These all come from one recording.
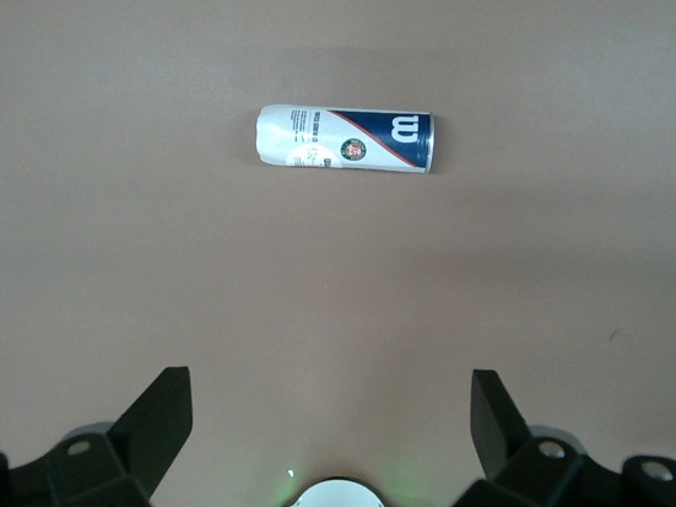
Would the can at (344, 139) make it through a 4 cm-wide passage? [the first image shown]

no

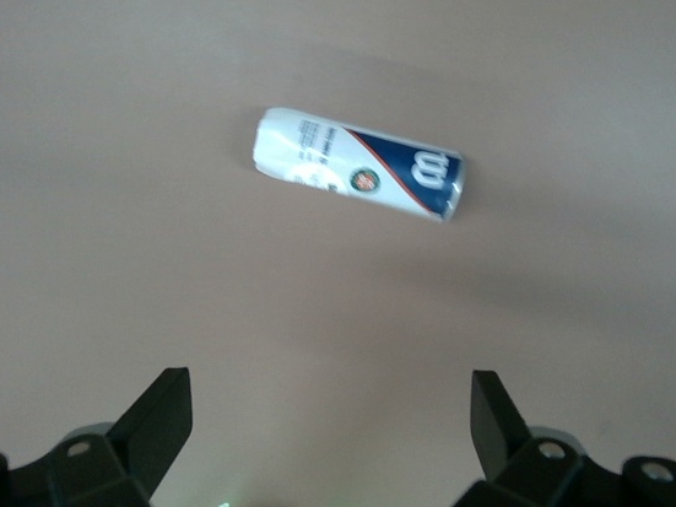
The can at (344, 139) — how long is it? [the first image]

around 21.2 cm

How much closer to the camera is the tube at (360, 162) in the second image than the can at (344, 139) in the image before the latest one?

8.8 cm

